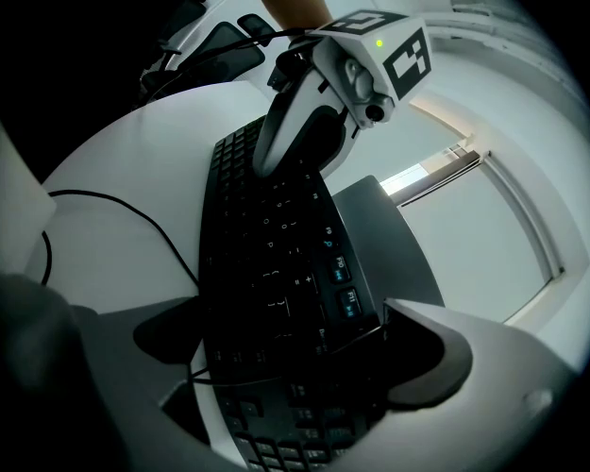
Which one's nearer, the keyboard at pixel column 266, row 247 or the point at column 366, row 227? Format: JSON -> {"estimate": "keyboard at pixel column 266, row 247"}
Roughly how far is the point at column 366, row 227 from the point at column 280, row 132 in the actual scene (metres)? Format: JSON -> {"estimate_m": 0.421}
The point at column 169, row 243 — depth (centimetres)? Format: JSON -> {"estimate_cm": 9.7}
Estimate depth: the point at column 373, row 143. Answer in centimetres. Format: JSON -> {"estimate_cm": 71.4}
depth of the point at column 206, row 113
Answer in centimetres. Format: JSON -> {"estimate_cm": 19.0}
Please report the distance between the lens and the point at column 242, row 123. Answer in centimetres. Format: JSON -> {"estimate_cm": 29.7}
